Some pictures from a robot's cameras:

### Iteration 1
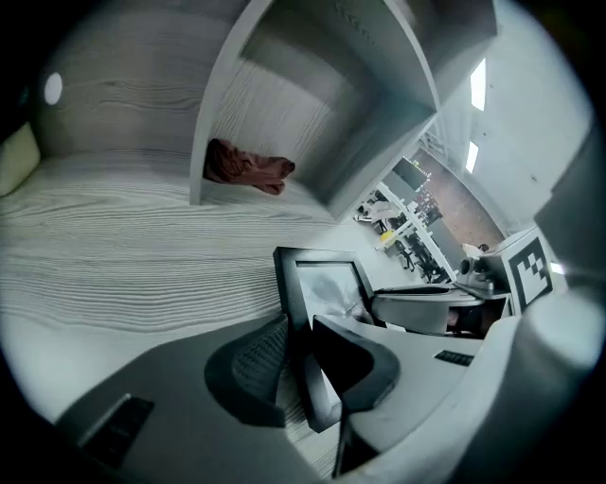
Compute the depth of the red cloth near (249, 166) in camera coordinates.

196 millimeters


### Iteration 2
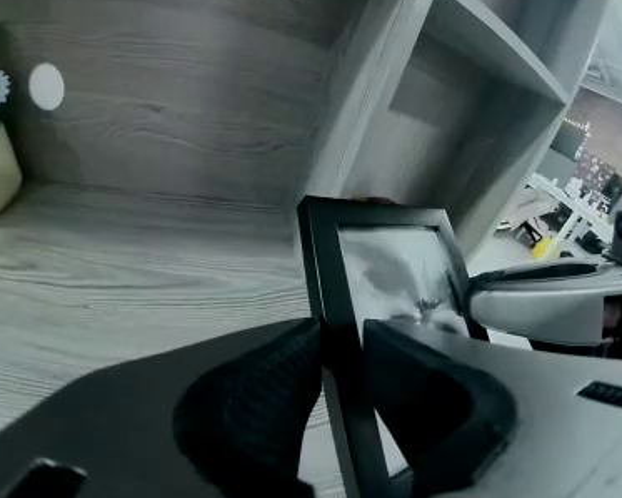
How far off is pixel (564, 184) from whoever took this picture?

1450 millimeters

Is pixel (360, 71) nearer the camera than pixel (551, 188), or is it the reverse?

Pixel (360, 71)


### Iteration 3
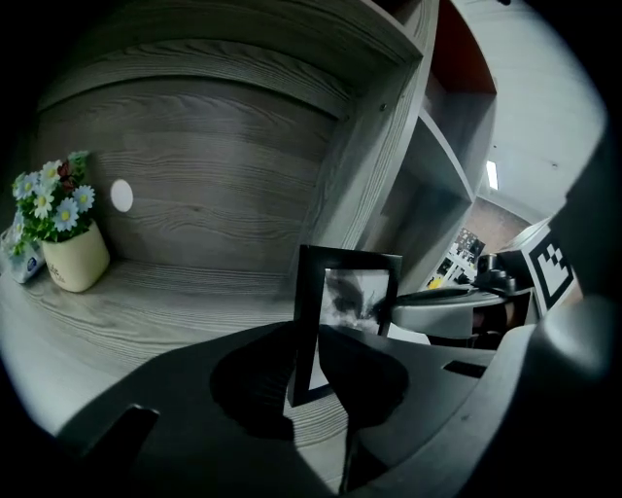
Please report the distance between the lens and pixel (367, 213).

118 millimeters

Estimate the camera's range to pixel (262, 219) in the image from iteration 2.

315 millimeters

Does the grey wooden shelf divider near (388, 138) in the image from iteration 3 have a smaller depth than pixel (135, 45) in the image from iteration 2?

Yes

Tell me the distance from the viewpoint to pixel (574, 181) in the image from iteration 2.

1398 millimeters

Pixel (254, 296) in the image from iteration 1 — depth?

120 millimeters

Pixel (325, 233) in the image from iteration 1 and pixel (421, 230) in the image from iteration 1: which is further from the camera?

Pixel (421, 230) in the image from iteration 1

